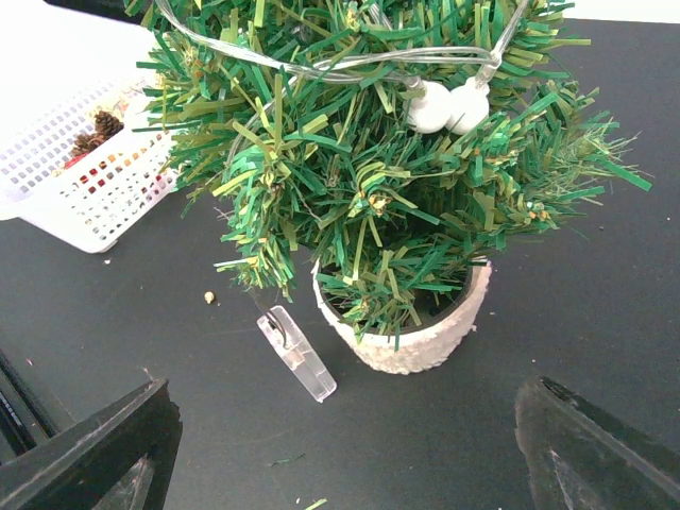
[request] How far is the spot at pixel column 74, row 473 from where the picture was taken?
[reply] 2.4 in.
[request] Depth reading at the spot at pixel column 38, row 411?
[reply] I'd estimate 13.1 in.
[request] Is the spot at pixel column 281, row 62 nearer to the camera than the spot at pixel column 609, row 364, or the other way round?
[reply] Closer: the spot at pixel column 281, row 62
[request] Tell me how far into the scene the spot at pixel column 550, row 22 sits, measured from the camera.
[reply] Looks like 5.0 in.
